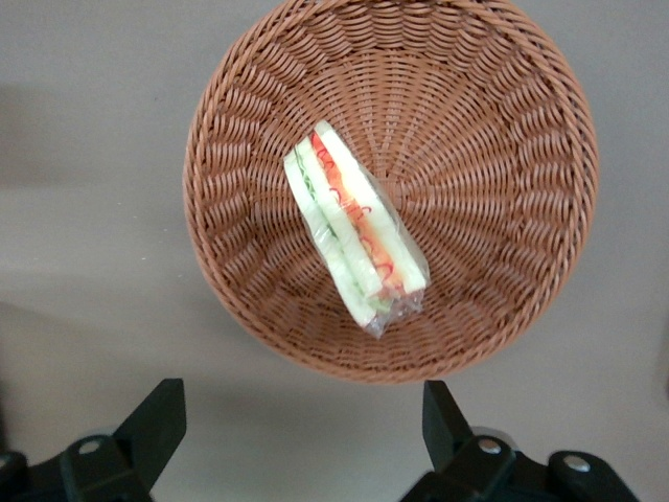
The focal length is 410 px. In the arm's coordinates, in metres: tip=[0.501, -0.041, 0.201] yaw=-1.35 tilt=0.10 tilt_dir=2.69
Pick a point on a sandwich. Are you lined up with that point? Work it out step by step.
Sandwich: pixel (355, 235)
Spot straight below the gripper: (336, 260)
Error right in the picture ≈ 0.019 m
Error up in the picture ≈ 0.043 m
Picture right, in the arm's axes = (cos(yaw), sin(yaw)) = (cos(-1.35), sin(-1.35)) = (0.219, -0.976)
Picture up, in the arm's axes = (-sin(yaw), cos(yaw)) = (0.976, 0.219)
Move = error right · picture right + error up · picture up = 0.019 · (0.219, -0.976) + 0.043 · (0.976, 0.219) = (0.046, -0.009) m
New position = tip + move = (0.501, -0.041) + (0.046, -0.009) = (0.547, -0.050) m
Length of the move = √(0.046² + (-0.009)²) = 0.047 m
Lined up (within 0.02 m)? 0.047 ≥ 0.02, so no
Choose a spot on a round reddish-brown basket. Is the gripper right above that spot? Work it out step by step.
Round reddish-brown basket: pixel (502, 156)
Spot straight below the gripper: (336, 260)
Error right in the picture ≈ 0.131 m
Error up in the picture ≈ 0.087 m
Picture right, in the arm's axes = (cos(yaw), sin(yaw)) = (cos(-1.35), sin(-1.35)) = (0.219, -0.976)
Picture up, in the arm's axes = (-sin(yaw), cos(yaw)) = (0.976, 0.219)
Move = error right · picture right + error up · picture up = 0.131 · (0.219, -0.976) + 0.087 · (0.976, 0.219) = (0.114, -0.109) m
New position = tip + move = (0.501, -0.041) + (0.114, -0.109) = (0.615, -0.150) m
Length of the move = √(0.114² + (-0.109)²) = 0.158 m
Lined up (within 0.02 m)? 0.158 ≥ 0.02, so no
